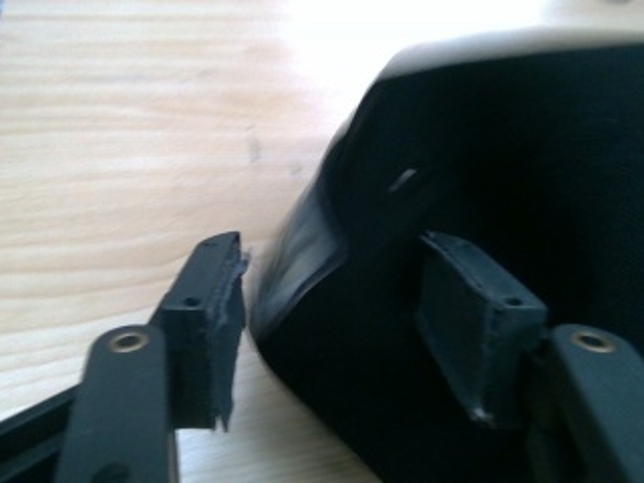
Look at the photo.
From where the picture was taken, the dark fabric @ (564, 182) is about 93 mm away.
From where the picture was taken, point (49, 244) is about 185 mm away.
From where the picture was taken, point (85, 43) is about 276 mm away.
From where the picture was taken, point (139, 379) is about 57 mm away.
